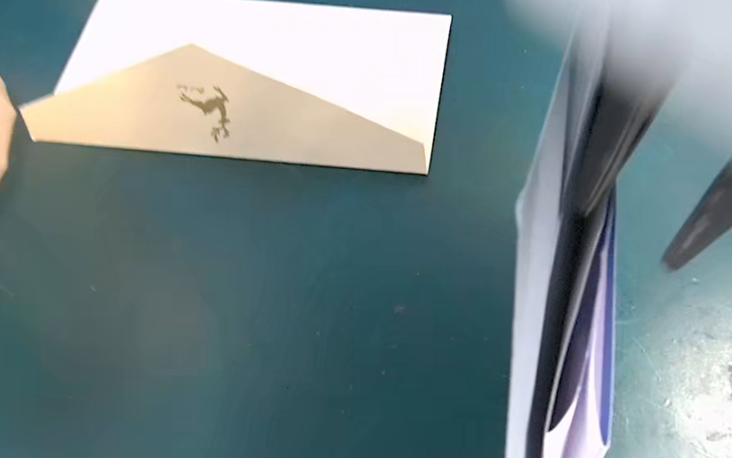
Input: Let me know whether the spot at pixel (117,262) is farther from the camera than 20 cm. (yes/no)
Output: yes
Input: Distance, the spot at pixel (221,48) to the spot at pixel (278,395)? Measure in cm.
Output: 20.0 cm
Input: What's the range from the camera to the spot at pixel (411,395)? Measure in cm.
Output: 24.0 cm
